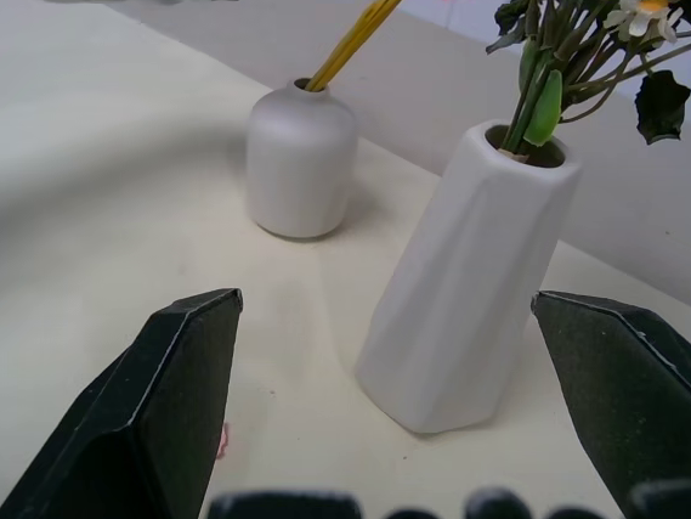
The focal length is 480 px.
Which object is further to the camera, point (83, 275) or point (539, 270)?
point (83, 275)

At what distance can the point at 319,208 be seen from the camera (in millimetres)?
313

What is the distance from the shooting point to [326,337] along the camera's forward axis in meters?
0.282

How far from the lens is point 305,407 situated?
0.246 meters

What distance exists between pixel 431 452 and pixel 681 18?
20.3 cm

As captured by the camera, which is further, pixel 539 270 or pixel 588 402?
pixel 539 270

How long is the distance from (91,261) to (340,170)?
164mm

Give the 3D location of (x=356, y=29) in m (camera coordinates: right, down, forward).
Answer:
(0.006, -0.131, 0.272)

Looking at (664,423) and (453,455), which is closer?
(664,423)

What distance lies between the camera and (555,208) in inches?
6.72

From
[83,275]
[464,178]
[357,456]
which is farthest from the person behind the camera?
[83,275]

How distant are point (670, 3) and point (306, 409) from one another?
21.8 centimetres

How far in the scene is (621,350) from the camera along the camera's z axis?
0.241ft

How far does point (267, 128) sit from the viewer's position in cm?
28.7

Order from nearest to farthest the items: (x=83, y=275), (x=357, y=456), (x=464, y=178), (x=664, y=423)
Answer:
(x=664, y=423)
(x=464, y=178)
(x=357, y=456)
(x=83, y=275)

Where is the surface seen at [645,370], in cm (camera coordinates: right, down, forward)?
(4.3, 1.6, 6.8)

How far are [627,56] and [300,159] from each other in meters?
0.185

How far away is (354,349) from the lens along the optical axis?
279 mm

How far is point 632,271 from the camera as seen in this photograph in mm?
386

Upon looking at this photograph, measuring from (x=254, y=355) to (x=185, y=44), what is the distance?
0.442 meters

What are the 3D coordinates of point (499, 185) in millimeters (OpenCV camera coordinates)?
(54, -26, 167)

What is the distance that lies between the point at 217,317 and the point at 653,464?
7.2 cm

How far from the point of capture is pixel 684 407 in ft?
0.203
